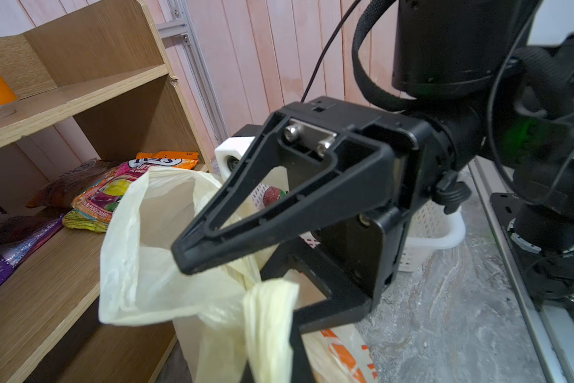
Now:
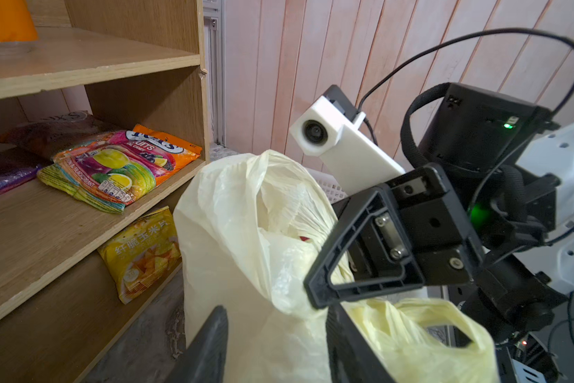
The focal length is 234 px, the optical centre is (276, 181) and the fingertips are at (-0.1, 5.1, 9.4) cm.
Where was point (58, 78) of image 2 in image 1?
[33, 122]
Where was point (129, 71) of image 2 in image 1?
[99, 98]
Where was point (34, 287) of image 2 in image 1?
[75, 314]
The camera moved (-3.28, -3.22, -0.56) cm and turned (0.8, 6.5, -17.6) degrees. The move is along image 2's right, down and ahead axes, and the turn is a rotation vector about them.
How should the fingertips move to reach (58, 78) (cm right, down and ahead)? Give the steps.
Match in image 1: (33, 122)
Lens distortion: small
Corrected for the turn = (33, 122) rotated by (-0.8, -6.5, 17.6) degrees = (7, 34)
Parallax in x = 7 − 58 = -51 px
Pixels from centre = 7 − 276 = -269 px
Depth = (focal length × move right − pixels from centre × move ahead) ÷ parallax = (234 × (-3.28) − (-269) × (-0.56)) ÷ (-51) = (-767.52 − 150.64) ÷ (-51) = -918.16 ÷ (-51) = 18.0 cm
Right of the camera ≈ -16.8 cm
Down from the camera ≈ -7.5 cm
From the fingertips = (right, down, depth) − fingertips = (-16.8, -7.5, 18.0) − (-0.1, 5.1, 9.4) = (-16.7, -12.6, 8.6) cm
Between the fingers? no
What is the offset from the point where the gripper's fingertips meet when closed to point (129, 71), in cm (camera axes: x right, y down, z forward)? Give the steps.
Match in image 1: (99, 98)
Lens distortion: small
Corrected for the turn = (99, 98) rotated by (-0.8, -6.5, 17.6) degrees = (92, 36)
Parallax in x = 92 − 129 = -37 px
Pixels from centre = 92 − 276 = -184 px
Depth = (focal length × move right − pixels from centre × move ahead) ÷ parallax = (234 × (-3.28) − (-184) × (-0.56)) ÷ (-37) = (-767.52 − 103.04) ÷ (-37) = -870.56 ÷ (-37) = 23.5 cm
Right of the camera ≈ -14.7 cm
Down from the camera ≈ -10.4 cm
From the fingertips = (right, down, depth) − fingertips = (-14.7, -10.4, 23.5) − (-0.1, 5.1, 9.4) = (-14.6, -15.5, 14.1) cm
Between the fingers? no
